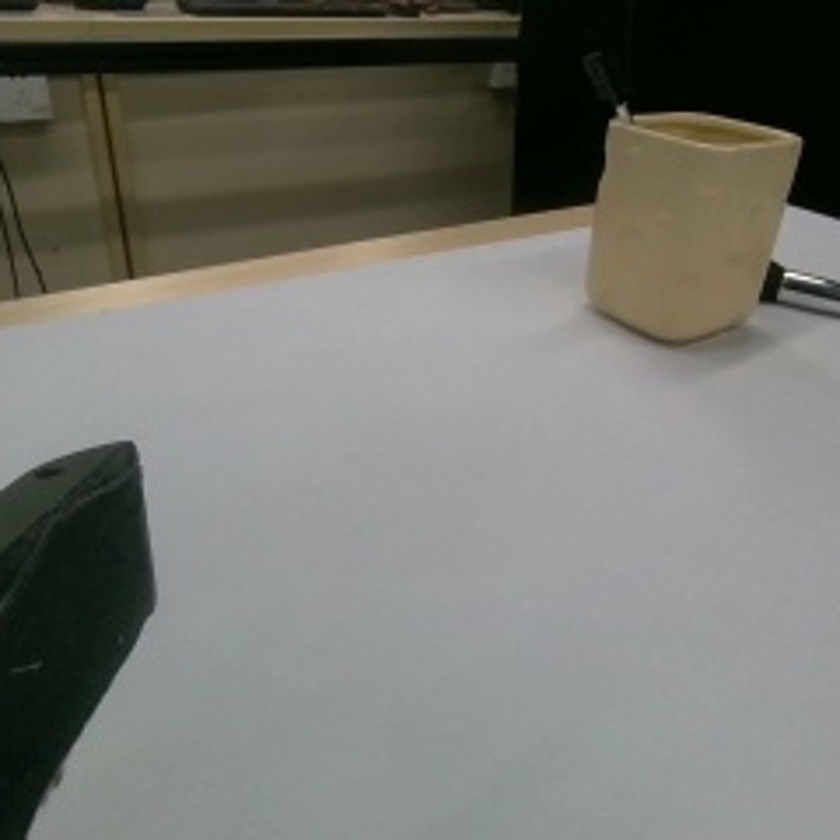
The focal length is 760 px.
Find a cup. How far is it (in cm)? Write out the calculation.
Location: (698, 173)
Edge pixels: (595, 209), (770, 244)
Span in pixels = √((770 - 595)² + (244 - 209)²) = 178 px
Actual span ≈ 9.5 cm
Depth = focal length · actual span / span in pixels = 760 · 9.5 / 178 = 40.6 cm
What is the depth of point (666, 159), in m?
0.379
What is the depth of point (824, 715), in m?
0.217
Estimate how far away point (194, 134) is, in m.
1.457
